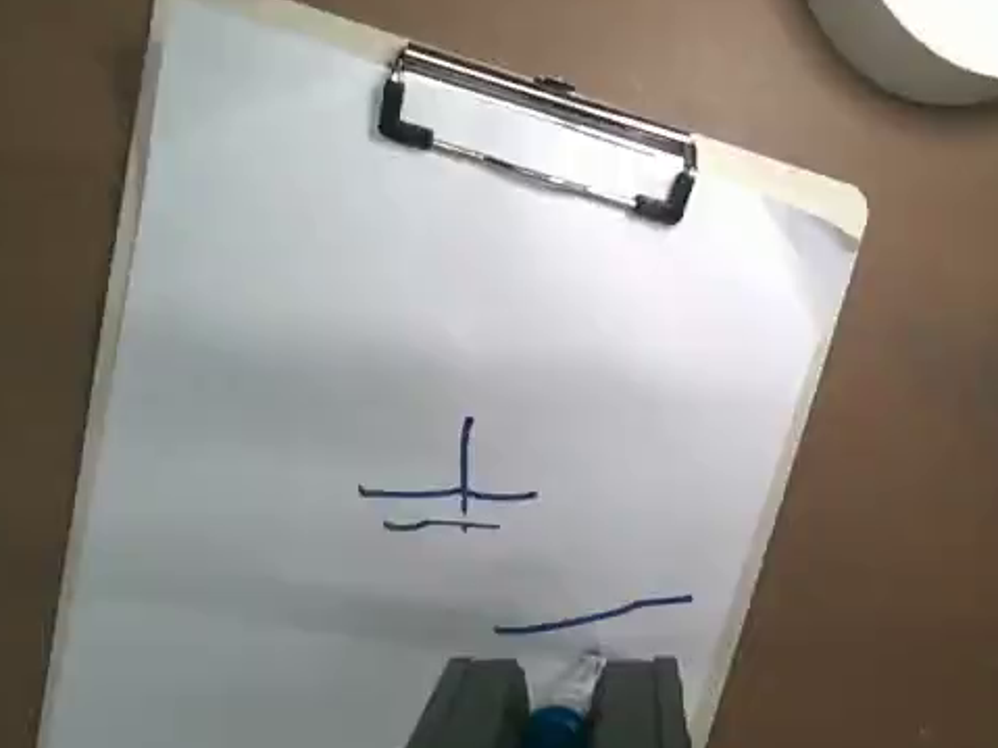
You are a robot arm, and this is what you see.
**Question:** How long is the metal clip at <536, 134> please (inches)?
**Answer:** About 3.8 inches.

**Question:** The metal clip at <536, 134> or the longer blue stroke at <594, 617>, which one's closer?
**Answer:** The metal clip sits closer.

**Question:** Would you mind estimating how wide the metal clip at <536, 134> is (inches)?
**Answer:** My estimate is 1.2 inches.

**Question:** Please tell me the depth of the blue pen at <555, 744> as seen from the camera. In inches, please.
**Answer:** The blue pen at <555, 744> sits about 5.2 inches away.

